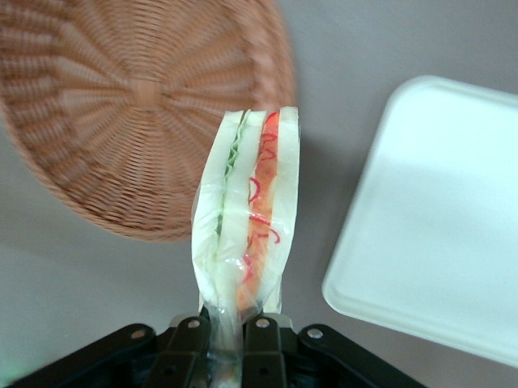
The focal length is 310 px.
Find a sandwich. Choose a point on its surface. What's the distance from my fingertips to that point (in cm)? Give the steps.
Where the fingertips would meet: pixel (237, 298), depth ≈ 16.3 cm
Sandwich: pixel (246, 214), depth ≈ 13.6 cm
Forward = object depth - fingertip depth = 13.6 - 16.3 = -2.7 cm
Right of the fingertips ≈ 0.6 cm
Down from the fingertips ≈ -4.5 cm
Straight-line distance = √(forward² + right² + down²) = √((-2.7)² + 0.6² + (-4.5)²) = 5.3 cm
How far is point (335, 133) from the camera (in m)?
0.31
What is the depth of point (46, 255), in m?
0.43
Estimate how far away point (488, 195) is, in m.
0.31
